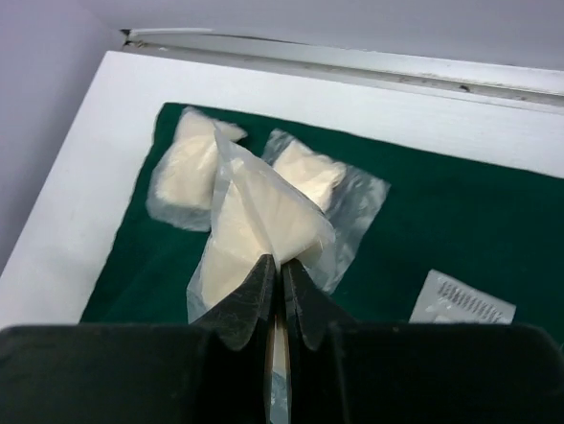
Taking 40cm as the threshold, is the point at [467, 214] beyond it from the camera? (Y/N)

N

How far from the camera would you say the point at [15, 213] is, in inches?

~22.6in

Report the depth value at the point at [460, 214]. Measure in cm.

~27.9cm

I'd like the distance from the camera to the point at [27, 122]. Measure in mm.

~544mm

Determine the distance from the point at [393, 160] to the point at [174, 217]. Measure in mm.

~222mm

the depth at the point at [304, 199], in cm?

~14.5cm

